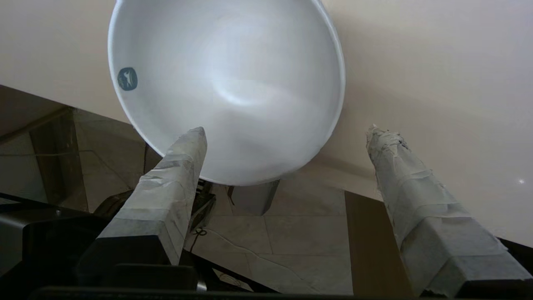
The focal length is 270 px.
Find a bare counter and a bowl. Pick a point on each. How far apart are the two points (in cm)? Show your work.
Bare counter: pixel (437, 62), depth: about 15.0 cm
Bowl: pixel (225, 83), depth: about 17.5 cm
Offset in the image plane: about 12.4 cm
Depth offset = 17.5 - 15.0 = 2.5 cm
Straight-line distance = sqrt(offset in the image plane^2 + depth offset^2) = sqrt(12.4^2 + 2.5^2) = 12.6 cm
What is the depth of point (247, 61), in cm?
16.6
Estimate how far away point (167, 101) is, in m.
0.159
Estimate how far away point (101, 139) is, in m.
1.364
